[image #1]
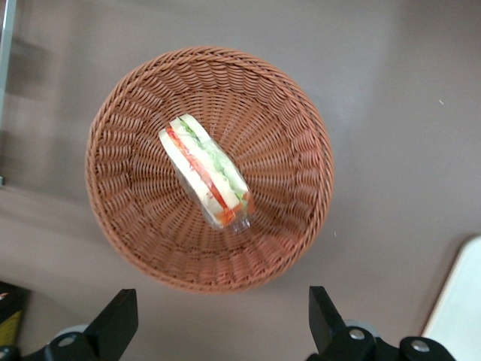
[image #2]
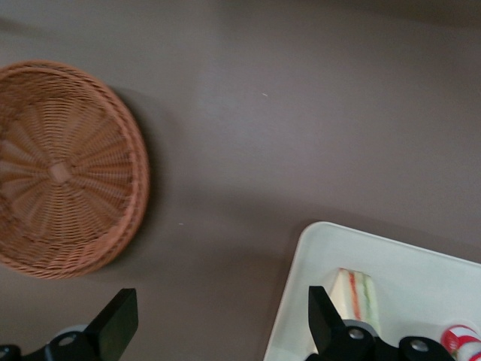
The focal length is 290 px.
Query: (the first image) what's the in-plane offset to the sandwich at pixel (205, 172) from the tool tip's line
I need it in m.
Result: left: 0.024 m; up: 0.042 m
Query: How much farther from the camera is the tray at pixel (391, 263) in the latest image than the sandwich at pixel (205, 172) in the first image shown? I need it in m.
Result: 0.115 m
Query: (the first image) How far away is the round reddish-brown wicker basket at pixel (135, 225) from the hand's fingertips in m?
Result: 0.253 m
